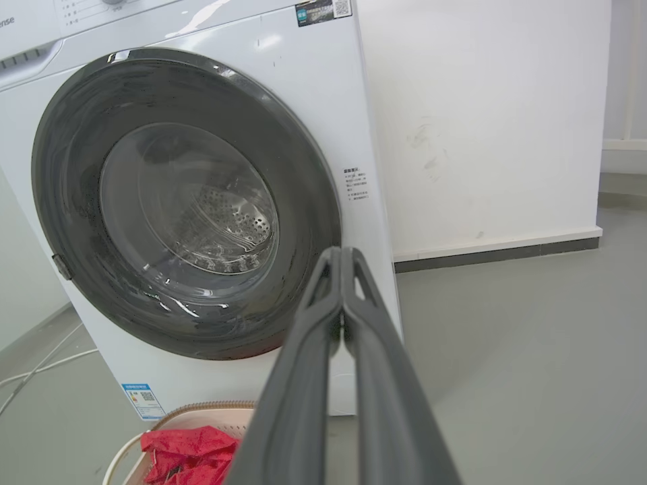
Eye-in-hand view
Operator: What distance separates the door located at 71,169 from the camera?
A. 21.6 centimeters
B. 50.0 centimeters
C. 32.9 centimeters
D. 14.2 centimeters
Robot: B. 50.0 centimeters
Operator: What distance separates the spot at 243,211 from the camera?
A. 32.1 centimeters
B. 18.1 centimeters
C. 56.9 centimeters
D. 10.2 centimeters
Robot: C. 56.9 centimeters
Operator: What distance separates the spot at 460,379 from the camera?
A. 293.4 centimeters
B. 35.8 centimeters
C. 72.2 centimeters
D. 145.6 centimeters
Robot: C. 72.2 centimeters
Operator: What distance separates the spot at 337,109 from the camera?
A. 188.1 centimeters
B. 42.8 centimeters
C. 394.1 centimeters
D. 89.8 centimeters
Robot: B. 42.8 centimeters
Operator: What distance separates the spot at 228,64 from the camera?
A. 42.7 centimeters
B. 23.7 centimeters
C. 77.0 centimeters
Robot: A. 42.7 centimeters
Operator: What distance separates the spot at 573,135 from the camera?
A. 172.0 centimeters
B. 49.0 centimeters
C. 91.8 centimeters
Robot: C. 91.8 centimeters
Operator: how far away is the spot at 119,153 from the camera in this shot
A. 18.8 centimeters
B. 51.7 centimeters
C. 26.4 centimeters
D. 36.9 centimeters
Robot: B. 51.7 centimeters
